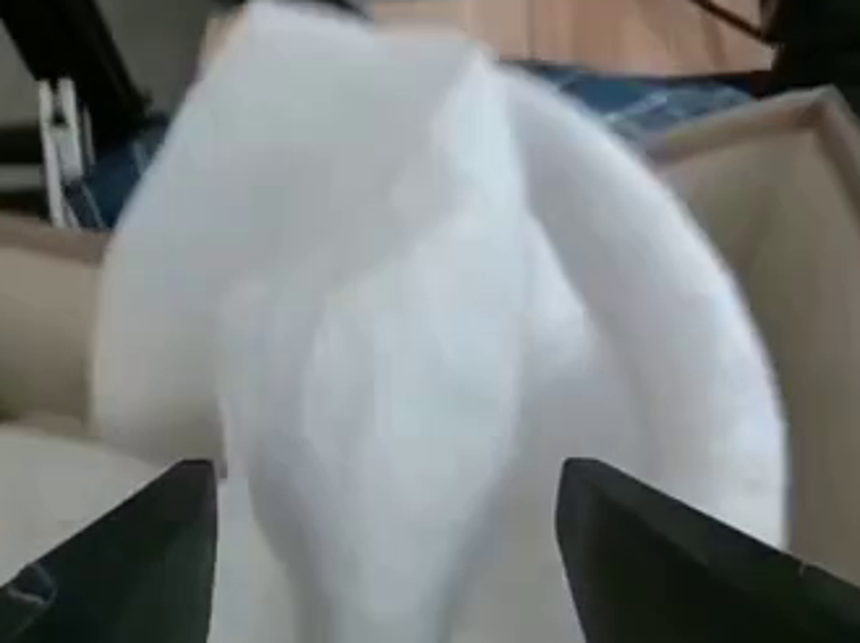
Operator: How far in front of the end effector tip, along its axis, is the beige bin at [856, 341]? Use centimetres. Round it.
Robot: 8
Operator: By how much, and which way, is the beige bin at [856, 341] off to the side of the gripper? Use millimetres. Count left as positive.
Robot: -108
